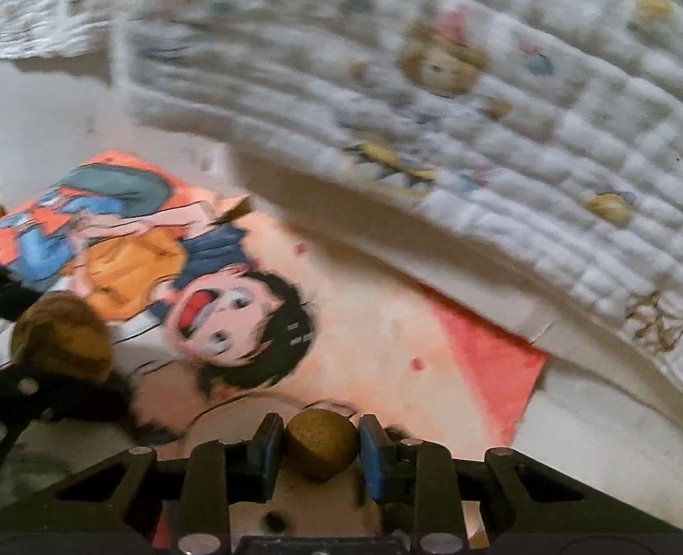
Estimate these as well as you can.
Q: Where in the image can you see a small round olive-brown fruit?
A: x=321, y=443
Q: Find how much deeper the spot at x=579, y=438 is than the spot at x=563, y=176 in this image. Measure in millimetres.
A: 53 millimeters
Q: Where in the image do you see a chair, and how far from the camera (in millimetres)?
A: This image doesn't seem to have a chair in it.
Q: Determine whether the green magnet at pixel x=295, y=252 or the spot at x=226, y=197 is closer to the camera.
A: I can't spot any green magnet.
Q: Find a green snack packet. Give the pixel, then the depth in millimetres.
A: I can't find the green snack packet in this picture.
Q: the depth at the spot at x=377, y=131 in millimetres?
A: 150 millimeters
